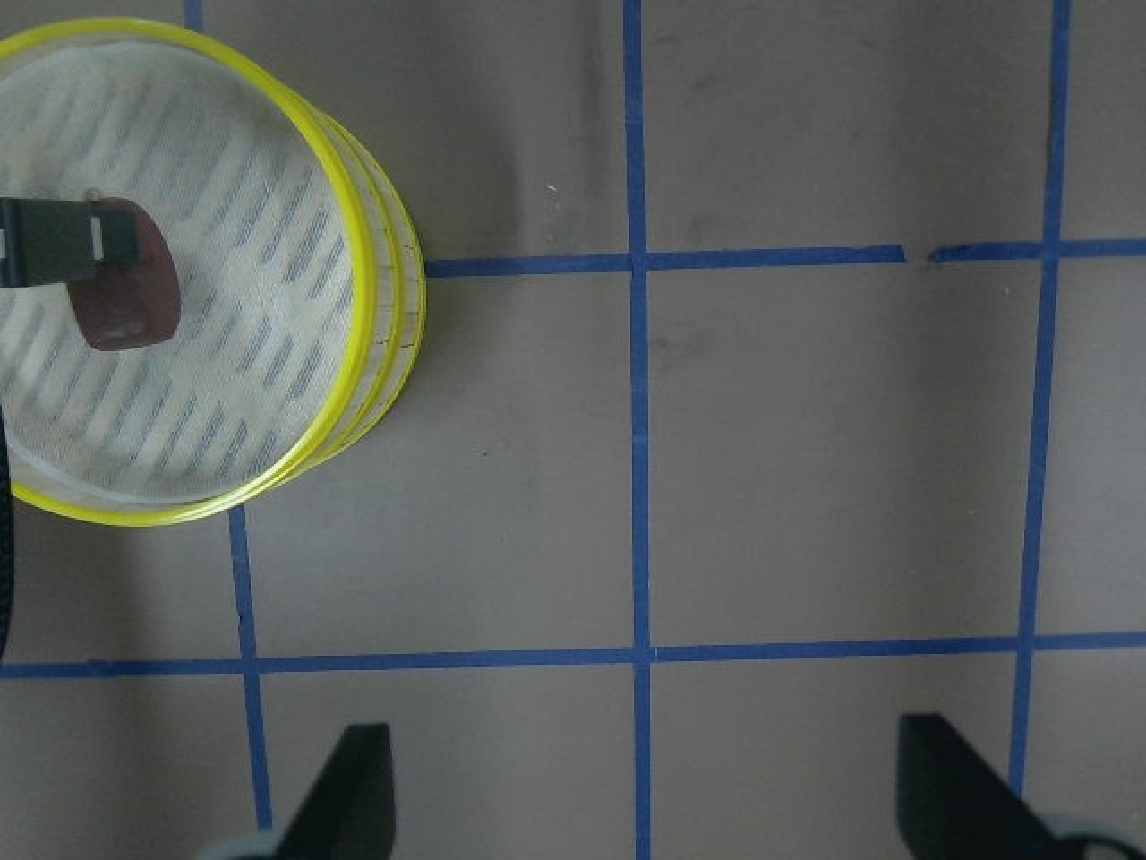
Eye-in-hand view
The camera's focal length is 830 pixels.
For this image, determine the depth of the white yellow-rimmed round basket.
38.8 centimeters
